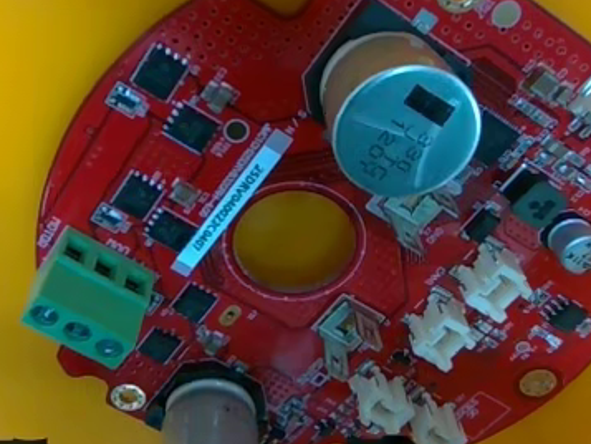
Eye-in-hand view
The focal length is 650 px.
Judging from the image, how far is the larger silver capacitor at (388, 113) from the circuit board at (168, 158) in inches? approx 1.3 inches
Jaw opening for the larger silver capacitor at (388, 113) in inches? My estimate is 0.6 inches.
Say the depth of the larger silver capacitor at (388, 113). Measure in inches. Approximately 2.8 inches.
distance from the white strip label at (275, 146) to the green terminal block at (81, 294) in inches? 1.3 inches or so.
